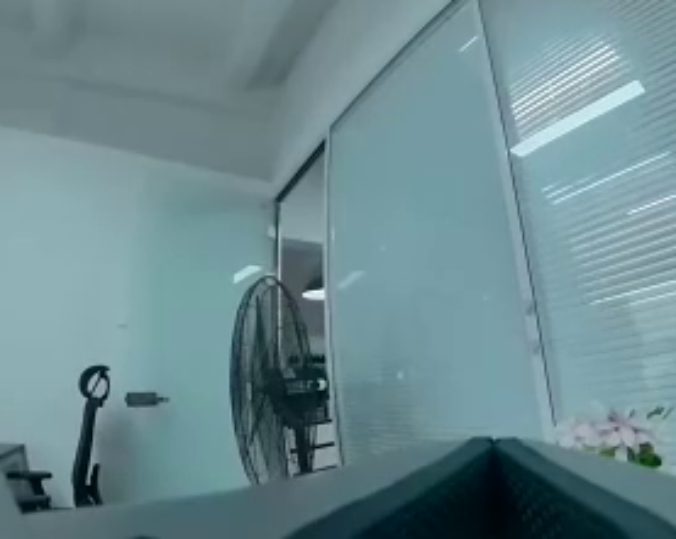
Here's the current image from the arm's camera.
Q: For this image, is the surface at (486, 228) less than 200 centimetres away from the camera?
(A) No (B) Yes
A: (B) Yes
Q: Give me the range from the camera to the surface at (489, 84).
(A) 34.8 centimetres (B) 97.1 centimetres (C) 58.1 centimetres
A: (B) 97.1 centimetres
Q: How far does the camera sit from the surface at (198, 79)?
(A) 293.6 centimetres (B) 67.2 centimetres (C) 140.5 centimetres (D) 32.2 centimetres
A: (A) 293.6 centimetres
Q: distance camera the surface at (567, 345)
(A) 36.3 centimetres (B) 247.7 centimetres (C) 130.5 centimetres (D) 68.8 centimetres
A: (D) 68.8 centimetres
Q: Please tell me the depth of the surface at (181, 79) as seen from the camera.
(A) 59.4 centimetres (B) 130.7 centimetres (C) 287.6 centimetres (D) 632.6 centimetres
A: (C) 287.6 centimetres
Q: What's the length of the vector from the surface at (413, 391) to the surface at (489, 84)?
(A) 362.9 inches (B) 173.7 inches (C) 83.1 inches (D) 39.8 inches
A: (D) 39.8 inches
